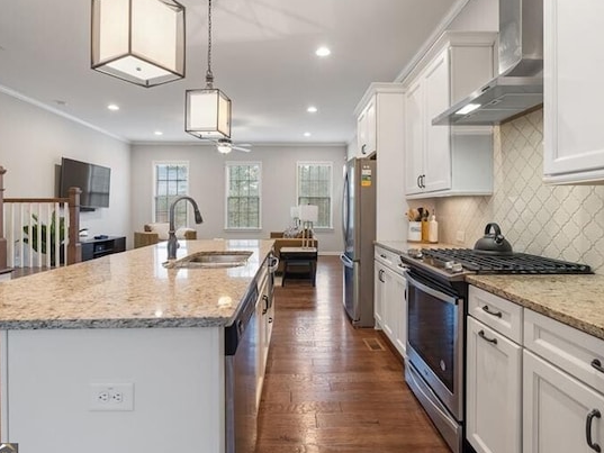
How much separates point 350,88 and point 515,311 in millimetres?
4801

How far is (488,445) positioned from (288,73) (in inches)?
182

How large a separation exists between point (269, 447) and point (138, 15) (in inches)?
84.8

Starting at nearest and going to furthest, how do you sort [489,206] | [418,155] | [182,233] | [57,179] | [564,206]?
[564,206]
[489,206]
[418,155]
[57,179]
[182,233]

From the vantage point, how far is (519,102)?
2.13 meters

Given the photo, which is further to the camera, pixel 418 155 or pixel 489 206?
pixel 418 155

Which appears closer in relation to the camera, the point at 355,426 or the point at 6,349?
the point at 6,349

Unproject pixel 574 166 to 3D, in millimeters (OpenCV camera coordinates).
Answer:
(1069, -234, 1476)

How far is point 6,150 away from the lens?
18.8 ft

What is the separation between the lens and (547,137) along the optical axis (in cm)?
163

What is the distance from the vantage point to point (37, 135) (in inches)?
256

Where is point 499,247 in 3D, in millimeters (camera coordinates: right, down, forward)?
(1194, 128, 2271)

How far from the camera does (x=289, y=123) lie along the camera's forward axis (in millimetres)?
7907

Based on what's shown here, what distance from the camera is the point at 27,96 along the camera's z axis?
6.08 m

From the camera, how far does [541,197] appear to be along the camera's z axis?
7.18ft

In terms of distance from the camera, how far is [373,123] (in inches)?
155

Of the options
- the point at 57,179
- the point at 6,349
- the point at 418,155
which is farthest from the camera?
the point at 57,179

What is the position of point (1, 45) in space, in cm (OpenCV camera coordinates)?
(-328, -198, 422)

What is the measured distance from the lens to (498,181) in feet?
8.74

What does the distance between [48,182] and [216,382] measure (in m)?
7.23

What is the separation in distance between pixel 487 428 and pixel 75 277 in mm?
1911

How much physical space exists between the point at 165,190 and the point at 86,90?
15.2ft
